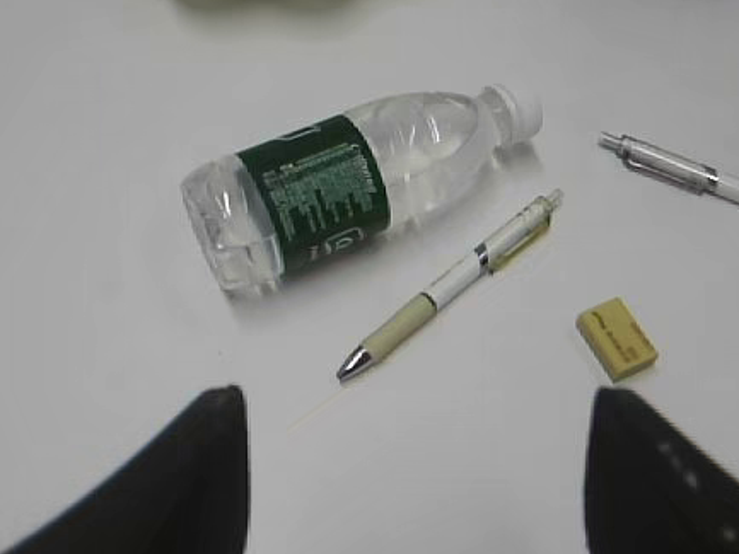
> Do you think the desk at [5, 237] or the point at [558, 454] is closer to the camera? Answer in a sentence.
The point at [558, 454] is nearer the lens.
> Do you think the point at [673, 440] or the point at [389, 297] is closer to the camera? Answer in a sentence.
The point at [673, 440] is nearer the lens.
> Do you think the point at [331, 546] or the point at [48, 26] is closer to the camera? Answer in a sentence.
The point at [331, 546] is nearer the lens.
